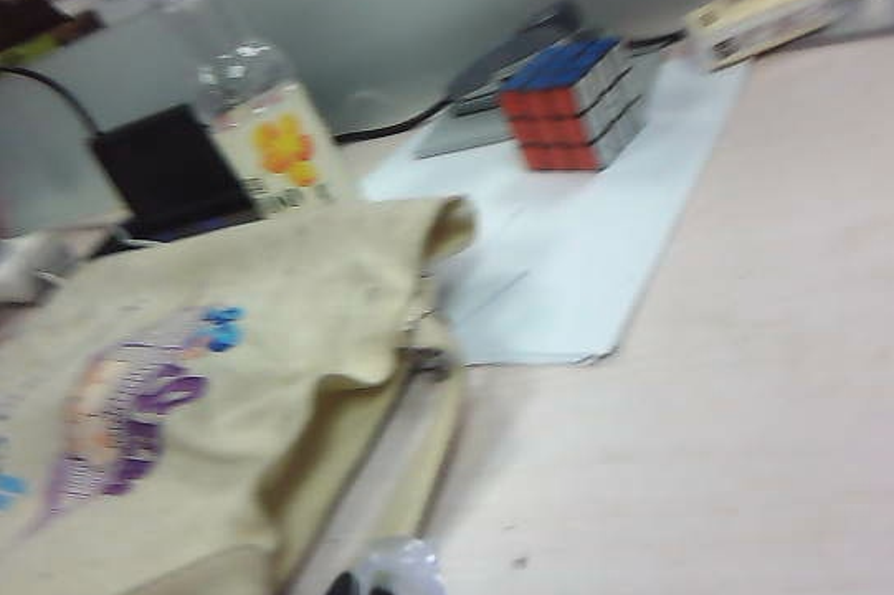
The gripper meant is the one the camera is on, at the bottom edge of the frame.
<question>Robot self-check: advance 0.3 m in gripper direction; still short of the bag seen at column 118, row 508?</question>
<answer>No.</answer>
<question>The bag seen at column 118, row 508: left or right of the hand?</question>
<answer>Left.</answer>
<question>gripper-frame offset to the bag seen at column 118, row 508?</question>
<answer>Left by 0.143 m; down by 0.193 m; forward by 0.186 m.</answer>
